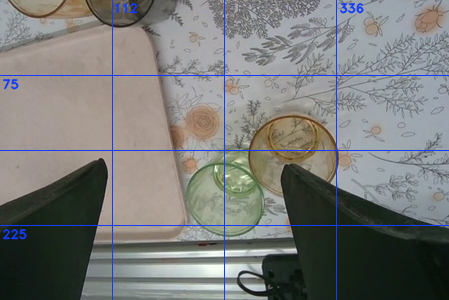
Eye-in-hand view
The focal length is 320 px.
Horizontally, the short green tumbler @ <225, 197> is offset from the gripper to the right.
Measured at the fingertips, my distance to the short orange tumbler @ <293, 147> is 0.216 m.
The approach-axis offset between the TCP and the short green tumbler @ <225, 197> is 0.064 m.
